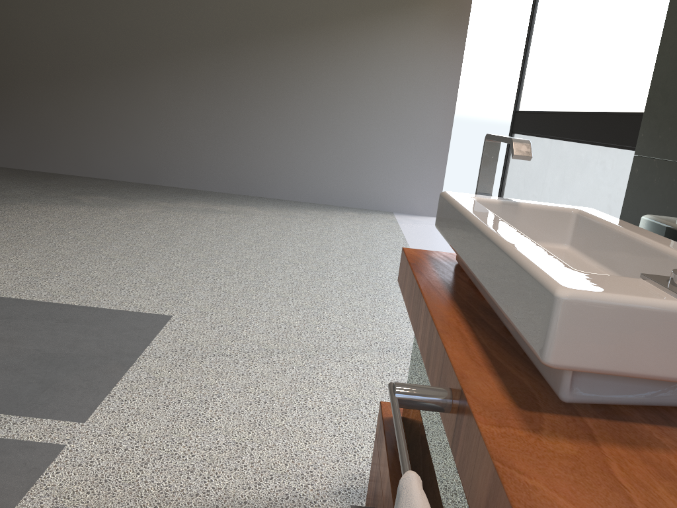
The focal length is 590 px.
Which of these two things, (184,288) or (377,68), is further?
(377,68)

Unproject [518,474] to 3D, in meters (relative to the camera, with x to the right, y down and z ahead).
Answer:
(0.16, 0.20, 0.53)

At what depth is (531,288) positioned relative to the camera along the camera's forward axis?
2.19ft

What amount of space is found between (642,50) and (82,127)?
204 inches

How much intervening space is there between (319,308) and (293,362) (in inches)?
27.1

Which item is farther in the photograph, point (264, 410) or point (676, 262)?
point (264, 410)

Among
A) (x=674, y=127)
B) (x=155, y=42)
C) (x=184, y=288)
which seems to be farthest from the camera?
(x=155, y=42)

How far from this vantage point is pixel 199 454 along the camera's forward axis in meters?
1.69

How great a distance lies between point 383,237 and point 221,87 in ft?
8.07

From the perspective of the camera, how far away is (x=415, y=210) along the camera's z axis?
6273 mm

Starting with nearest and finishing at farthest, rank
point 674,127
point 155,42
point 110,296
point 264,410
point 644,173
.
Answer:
1. point 674,127
2. point 644,173
3. point 264,410
4. point 110,296
5. point 155,42

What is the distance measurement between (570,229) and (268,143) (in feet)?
16.8

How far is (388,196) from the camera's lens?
6.24m

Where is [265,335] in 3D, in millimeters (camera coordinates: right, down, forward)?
(-323, 387, 2590)

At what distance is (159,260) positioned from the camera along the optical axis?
3.53 metres

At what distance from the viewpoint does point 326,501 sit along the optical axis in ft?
5.08

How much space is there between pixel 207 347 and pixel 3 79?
5.08 meters

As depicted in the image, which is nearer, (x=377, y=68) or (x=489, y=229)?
(x=489, y=229)

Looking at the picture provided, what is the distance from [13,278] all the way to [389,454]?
2435mm

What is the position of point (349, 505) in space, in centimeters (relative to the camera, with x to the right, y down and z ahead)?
(3, 68, 154)

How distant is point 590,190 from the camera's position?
356 cm

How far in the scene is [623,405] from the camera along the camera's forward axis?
69cm

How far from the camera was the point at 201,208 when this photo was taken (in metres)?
5.25
